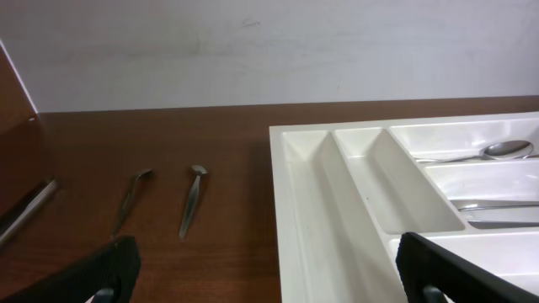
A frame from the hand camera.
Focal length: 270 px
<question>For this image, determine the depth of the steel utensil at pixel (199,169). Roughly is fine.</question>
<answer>42 cm</answer>
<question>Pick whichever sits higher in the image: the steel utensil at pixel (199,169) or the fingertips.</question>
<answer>the steel utensil at pixel (199,169)</answer>
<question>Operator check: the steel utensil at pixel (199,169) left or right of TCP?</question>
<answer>left</answer>
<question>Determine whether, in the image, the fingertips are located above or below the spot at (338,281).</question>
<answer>above</answer>
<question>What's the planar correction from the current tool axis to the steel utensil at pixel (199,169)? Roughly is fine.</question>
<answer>11 cm left, 13 cm down</answer>
